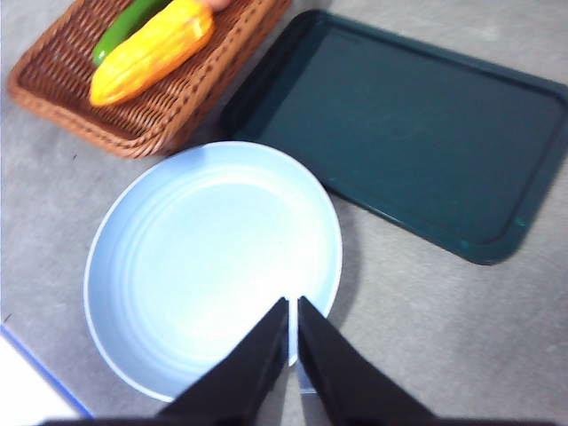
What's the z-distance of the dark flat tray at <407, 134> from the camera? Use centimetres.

32.9 centimetres

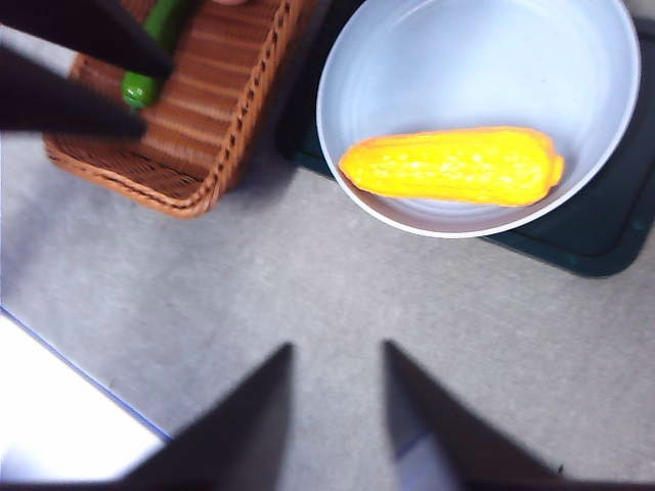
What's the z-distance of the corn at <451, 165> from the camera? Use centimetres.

27.9 centimetres

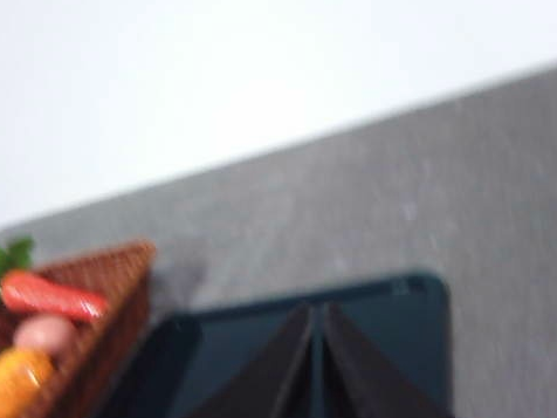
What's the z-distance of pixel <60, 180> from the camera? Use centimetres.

96.8 centimetres

